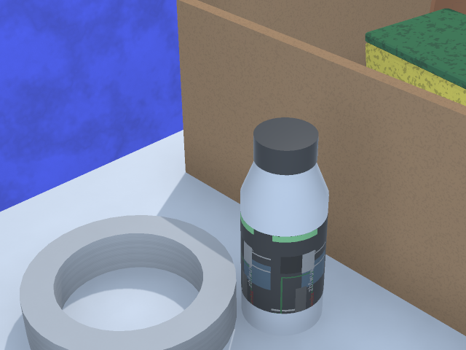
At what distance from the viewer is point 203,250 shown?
1.479 ft

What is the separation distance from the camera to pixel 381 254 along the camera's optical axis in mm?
451

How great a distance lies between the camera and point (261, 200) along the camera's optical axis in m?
0.392

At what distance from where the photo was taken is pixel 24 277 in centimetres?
43.5

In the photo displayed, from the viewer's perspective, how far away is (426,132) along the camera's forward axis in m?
0.394

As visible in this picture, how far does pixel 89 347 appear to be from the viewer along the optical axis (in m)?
0.392

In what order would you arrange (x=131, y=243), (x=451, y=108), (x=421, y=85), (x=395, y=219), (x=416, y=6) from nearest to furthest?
(x=451, y=108)
(x=395, y=219)
(x=131, y=243)
(x=421, y=85)
(x=416, y=6)

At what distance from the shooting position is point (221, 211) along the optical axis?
1.708 feet

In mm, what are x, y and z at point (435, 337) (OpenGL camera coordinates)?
(102, -82, -428)

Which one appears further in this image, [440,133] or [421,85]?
[421,85]

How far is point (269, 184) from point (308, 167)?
0.063 feet

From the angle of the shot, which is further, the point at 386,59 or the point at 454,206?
the point at 386,59

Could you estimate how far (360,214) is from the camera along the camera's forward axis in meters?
0.450

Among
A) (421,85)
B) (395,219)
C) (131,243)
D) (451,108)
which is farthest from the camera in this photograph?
(421,85)

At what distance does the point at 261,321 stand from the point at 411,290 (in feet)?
0.268

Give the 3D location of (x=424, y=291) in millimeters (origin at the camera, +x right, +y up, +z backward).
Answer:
(99, -60, -438)

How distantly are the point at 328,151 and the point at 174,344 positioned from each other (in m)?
0.132

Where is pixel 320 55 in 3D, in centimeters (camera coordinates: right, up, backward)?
(4.4, 6.0, -42.7)

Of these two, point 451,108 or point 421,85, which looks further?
point 421,85

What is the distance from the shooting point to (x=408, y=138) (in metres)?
0.404

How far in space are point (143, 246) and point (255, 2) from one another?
0.563ft

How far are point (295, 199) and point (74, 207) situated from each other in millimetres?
188

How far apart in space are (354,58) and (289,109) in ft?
0.623
